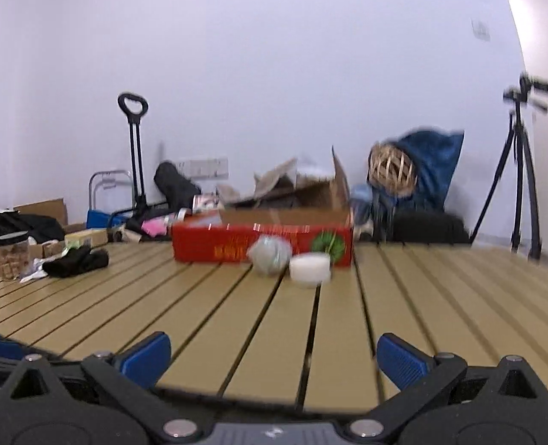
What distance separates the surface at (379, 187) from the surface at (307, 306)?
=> 33.4 inches.
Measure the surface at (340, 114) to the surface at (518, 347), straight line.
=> 45.8 inches.
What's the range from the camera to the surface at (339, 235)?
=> 20.1 inches.
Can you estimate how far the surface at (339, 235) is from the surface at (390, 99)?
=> 37.6 inches.
